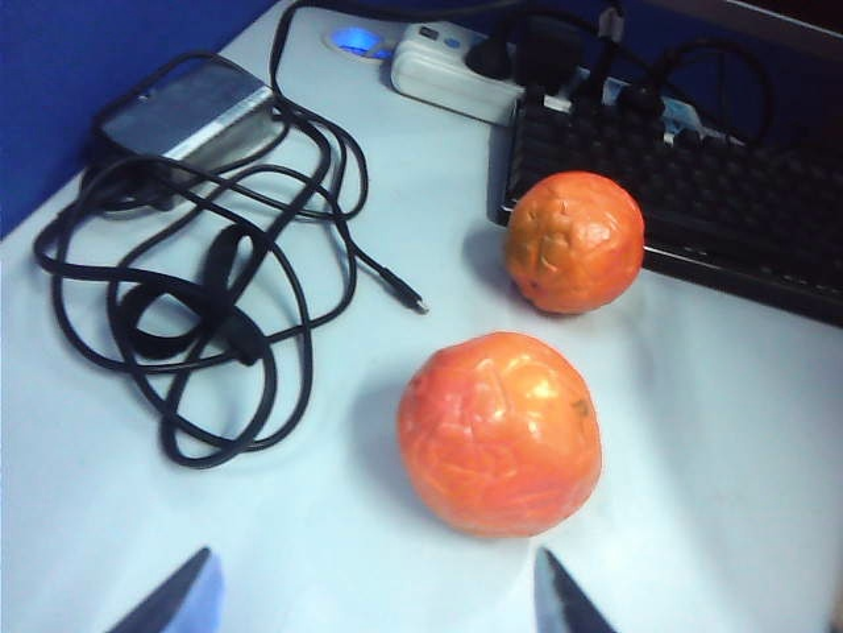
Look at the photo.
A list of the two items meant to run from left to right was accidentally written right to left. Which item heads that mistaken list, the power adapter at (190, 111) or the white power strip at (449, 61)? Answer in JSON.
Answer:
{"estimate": "the white power strip"}
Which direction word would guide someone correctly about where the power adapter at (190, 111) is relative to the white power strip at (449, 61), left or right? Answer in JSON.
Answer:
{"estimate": "left"}
